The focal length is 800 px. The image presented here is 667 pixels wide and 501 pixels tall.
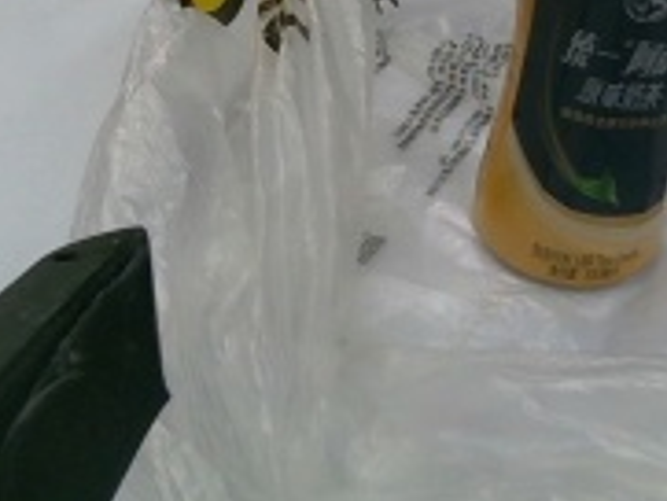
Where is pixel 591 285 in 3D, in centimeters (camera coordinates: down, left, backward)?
(1.1, -7.9, -23.9)

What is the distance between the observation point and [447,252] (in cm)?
25.0

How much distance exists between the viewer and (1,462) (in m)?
0.068

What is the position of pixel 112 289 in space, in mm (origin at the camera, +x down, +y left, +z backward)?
(4, 24, -89)

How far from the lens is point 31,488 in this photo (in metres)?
0.072

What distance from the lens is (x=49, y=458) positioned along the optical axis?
2.97 inches

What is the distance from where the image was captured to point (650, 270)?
0.808 feet

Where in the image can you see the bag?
[444,458]

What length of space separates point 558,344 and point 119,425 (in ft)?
0.553

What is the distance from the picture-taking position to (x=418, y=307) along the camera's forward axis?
0.239 meters

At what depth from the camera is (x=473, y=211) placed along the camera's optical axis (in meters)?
0.255

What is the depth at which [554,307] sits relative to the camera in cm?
23.9
